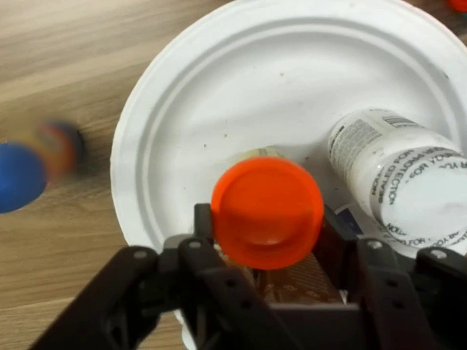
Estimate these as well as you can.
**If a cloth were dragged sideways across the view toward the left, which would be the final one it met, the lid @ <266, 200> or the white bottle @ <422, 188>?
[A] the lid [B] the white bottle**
A

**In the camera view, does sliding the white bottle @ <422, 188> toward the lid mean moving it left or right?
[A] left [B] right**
A

